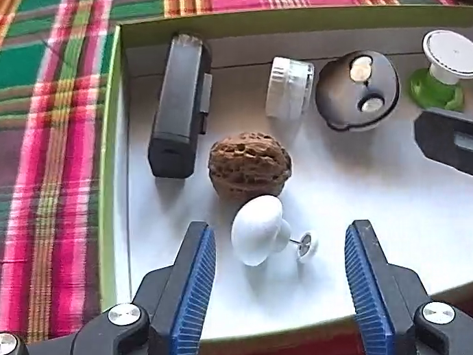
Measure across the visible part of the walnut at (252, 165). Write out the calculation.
True size: about 3.1 cm
Edge pixels: (210, 174), (290, 157)
Apparent size = sqrt((290 - 210)^2 + (174 - 157)^2) = 82 px
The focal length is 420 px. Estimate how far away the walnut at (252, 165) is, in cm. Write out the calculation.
Distance = focal length * true size / apparent size = 420 * 3.1 / 82 = 15.9 cm
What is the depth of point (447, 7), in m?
0.220
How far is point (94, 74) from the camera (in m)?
0.214
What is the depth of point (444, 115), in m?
0.134
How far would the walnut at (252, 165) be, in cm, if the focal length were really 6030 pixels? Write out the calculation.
Distance = focal length * true size / apparent size = 6030 * 3.1 / 82 = 228.0 cm
